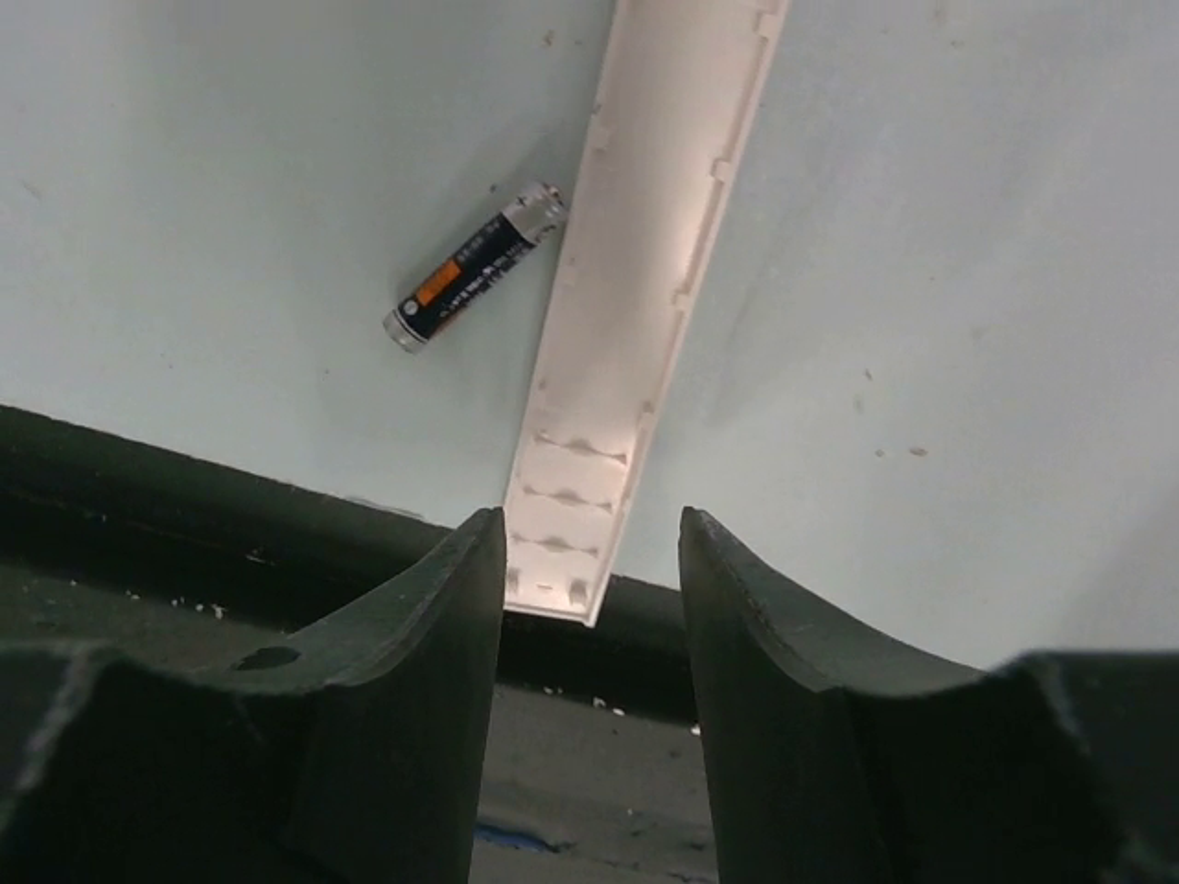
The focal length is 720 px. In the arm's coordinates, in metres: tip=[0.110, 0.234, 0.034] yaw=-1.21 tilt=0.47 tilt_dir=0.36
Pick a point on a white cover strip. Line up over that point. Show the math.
White cover strip: at (686, 69)
Going straight down, the gripper lands at: (592, 479)
Error right in the picture ≈ 0.019 m
Error up in the picture ≈ 0.086 m
Picture right, in the arm's axes = (cos(yaw), sin(yaw)) = (cos(-1.21), sin(-1.21)) = (0.353, -0.936)
Picture up, in the arm's axes = (-sin(yaw), cos(yaw)) = (0.936, 0.353)
Move = error right × picture right + error up × picture up = 0.019 × (0.353, -0.936) + 0.086 × (0.936, 0.353) = (0.087, 0.013) m
Goal = tip + move = (0.110, 0.234) + (0.087, 0.013) = (0.197, 0.247) m
Length of the move = √(0.087² + 0.013²) = 0.088 m
Lined up to begin with (within 0.02 m)? 0.088 ≥ 0.02, so no
